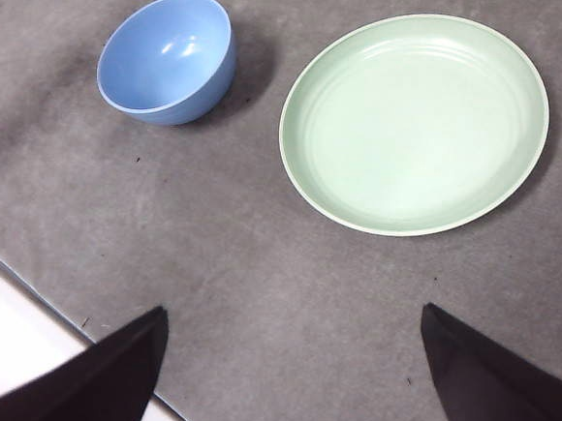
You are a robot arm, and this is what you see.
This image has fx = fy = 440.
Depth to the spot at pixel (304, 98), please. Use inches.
It's 15.0 in away.
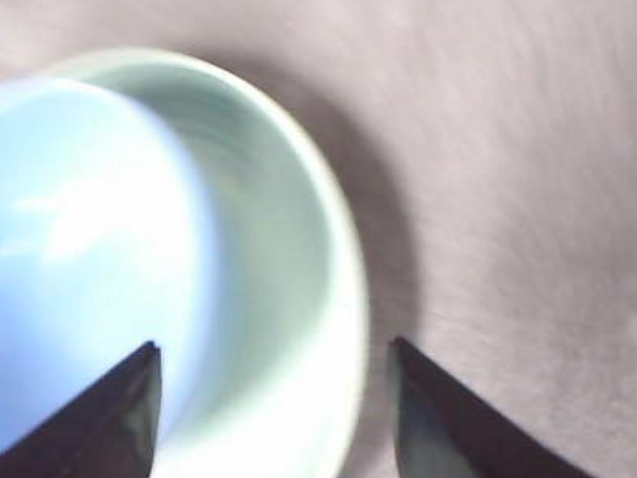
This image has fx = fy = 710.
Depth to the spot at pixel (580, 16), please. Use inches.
It's 8.4 in away.
